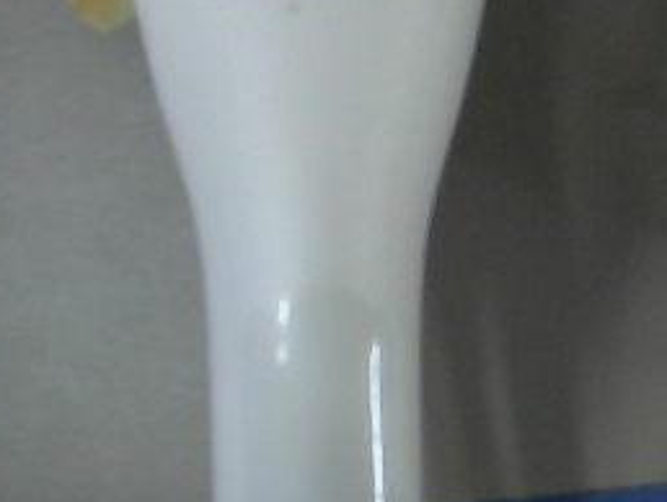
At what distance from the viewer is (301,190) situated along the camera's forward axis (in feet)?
0.38

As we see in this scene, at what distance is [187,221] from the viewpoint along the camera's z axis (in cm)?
19.1

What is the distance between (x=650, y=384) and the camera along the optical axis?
200 millimetres

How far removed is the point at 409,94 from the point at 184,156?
24 millimetres

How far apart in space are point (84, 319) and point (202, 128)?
0.282ft

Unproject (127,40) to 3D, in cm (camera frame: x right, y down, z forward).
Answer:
(-3.1, -3.2, 18.1)

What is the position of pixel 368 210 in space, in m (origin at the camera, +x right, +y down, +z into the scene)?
(0.003, -0.004, 0.118)

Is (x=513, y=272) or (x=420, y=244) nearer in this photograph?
(x=420, y=244)

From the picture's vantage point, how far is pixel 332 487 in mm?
119

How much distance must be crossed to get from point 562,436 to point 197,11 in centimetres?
11.4

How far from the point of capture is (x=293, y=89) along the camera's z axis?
0.12m

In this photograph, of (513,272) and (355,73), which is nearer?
(355,73)

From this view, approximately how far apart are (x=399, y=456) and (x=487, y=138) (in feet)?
0.25

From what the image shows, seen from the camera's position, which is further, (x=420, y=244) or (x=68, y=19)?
(x=68, y=19)

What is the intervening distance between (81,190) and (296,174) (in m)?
0.08

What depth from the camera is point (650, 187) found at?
18.8cm

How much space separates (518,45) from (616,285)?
42mm

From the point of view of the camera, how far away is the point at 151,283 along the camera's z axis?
7.67 inches

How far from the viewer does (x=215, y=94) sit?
118mm

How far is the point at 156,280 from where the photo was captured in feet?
0.64

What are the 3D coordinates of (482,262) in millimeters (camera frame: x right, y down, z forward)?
(23, 2, 192)
